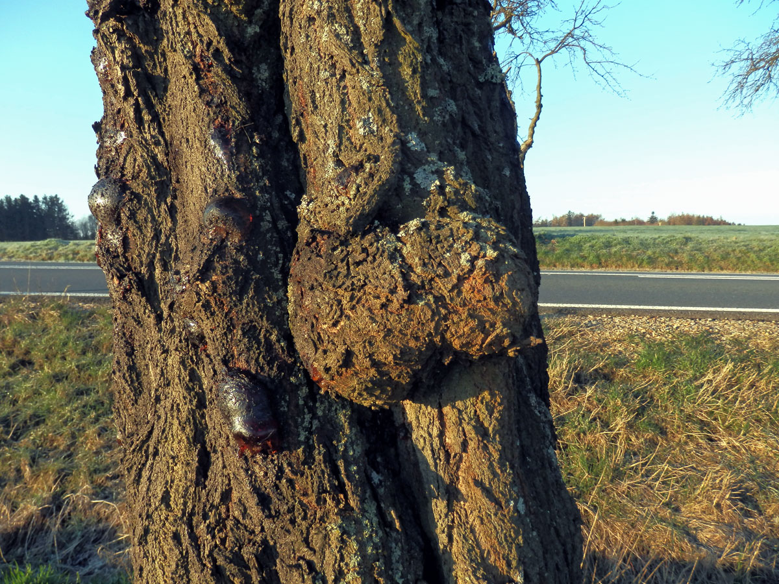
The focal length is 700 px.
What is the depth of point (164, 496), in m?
0.76
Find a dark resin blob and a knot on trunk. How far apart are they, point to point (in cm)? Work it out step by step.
Dark resin blob: pixel (248, 411), depth ≈ 69.1 cm
Knot on trunk: pixel (406, 304), depth ≈ 64.5 cm
Offset in the image plane ≈ 18.9 cm
Depth offset = 69.1 − 64.5 = 4.6 cm
Straight-line distance = √(offset in the image plane² + depth offset²) = √(18.9² + 4.6²) = 19.5 cm
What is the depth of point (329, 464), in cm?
71.8
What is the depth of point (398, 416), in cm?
76.1
